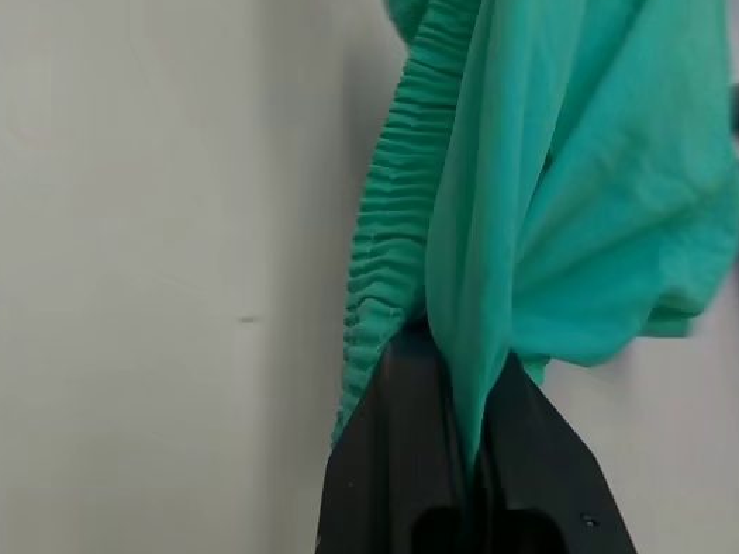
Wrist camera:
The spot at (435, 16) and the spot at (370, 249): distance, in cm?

5.4 cm

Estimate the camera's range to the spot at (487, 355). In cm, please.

7.0 cm

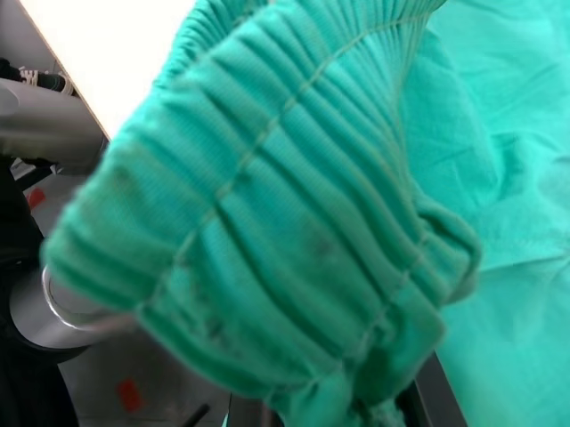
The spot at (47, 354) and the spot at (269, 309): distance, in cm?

38.2 cm

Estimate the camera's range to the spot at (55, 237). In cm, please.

4.8 cm

